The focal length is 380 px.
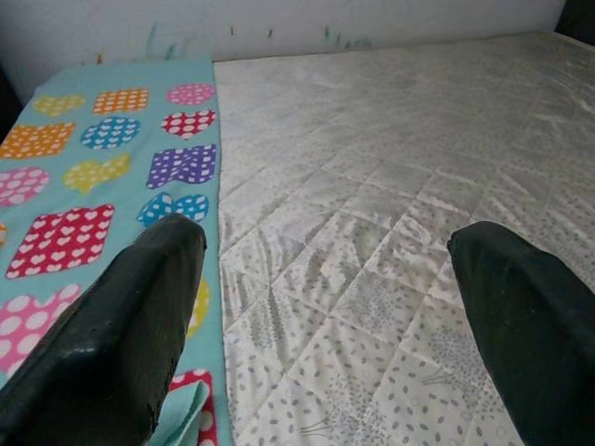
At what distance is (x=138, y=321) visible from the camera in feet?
0.203

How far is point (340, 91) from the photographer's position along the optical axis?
3.331 ft

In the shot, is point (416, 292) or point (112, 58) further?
point (112, 58)

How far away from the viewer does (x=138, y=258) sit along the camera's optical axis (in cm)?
7.2

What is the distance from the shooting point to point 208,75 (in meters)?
1.074

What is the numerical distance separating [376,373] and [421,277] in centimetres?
16.6

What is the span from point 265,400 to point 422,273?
0.936 feet

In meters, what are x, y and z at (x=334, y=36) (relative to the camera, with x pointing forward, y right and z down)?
(1.243, 0.115, -0.611)

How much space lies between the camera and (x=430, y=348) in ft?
1.520

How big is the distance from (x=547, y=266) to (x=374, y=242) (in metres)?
0.531

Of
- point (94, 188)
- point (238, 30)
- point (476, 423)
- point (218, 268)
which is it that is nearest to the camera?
point (476, 423)

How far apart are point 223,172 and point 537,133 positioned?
71.2 centimetres

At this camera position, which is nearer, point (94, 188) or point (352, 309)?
point (352, 309)

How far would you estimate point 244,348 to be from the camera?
466mm

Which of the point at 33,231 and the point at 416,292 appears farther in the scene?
the point at 33,231

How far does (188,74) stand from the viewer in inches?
42.41

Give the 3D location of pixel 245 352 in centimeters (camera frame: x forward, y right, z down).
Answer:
(46.3, -6.7, 16.6)

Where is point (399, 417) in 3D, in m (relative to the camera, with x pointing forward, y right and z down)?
(0.406, 0.108, 0.217)

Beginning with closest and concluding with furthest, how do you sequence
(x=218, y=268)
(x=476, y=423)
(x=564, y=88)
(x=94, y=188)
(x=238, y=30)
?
(x=476, y=423) < (x=218, y=268) < (x=94, y=188) < (x=564, y=88) < (x=238, y=30)

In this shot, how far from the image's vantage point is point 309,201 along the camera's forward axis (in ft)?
2.216

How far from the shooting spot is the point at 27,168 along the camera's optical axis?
74.1 cm

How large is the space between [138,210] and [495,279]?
655 mm

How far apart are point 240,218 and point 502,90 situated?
835 mm
